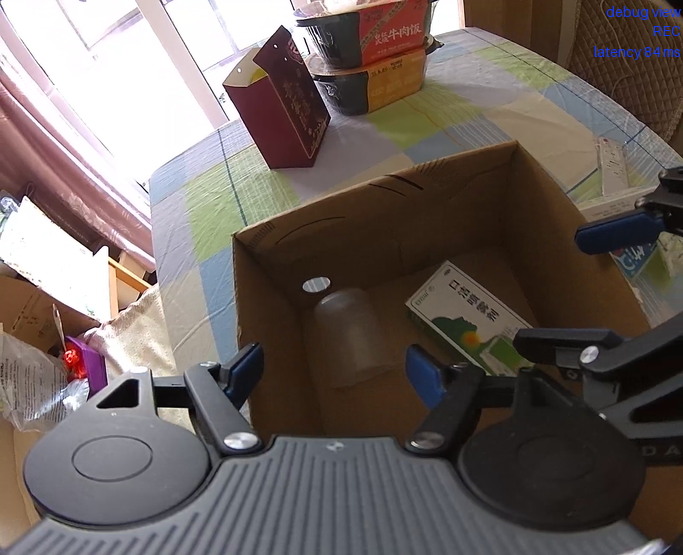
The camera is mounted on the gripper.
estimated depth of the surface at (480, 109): 38cm.
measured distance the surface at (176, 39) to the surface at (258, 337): 151cm.
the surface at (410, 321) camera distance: 27cm.
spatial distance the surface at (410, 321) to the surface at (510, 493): 23cm.
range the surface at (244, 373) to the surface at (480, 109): 45cm.
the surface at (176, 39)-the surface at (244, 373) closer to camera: The surface at (244, 373).
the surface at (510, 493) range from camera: 4cm.
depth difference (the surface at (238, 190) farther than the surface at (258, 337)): 23cm.
